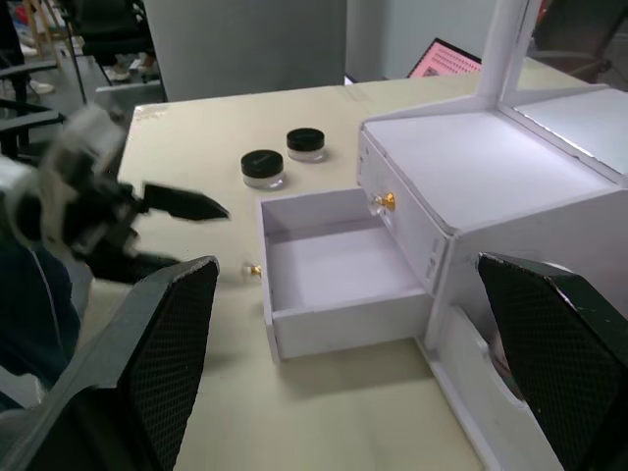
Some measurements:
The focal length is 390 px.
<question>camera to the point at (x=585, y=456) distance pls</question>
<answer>Close to 6.6 centimetres.</answer>
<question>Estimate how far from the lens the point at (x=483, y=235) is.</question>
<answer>Roughly 22.0 centimetres from the viewpoint.</answer>
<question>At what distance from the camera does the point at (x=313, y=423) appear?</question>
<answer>The depth is 25.6 centimetres.</answer>
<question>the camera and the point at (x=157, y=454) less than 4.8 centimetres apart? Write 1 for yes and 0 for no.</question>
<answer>0</answer>
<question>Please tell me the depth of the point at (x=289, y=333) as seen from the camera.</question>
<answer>Around 26.9 centimetres.</answer>
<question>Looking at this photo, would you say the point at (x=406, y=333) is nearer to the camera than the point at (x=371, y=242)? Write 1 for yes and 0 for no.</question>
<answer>1</answer>
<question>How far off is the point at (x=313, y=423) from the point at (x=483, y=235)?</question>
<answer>I'd say 16.4 centimetres.</answer>
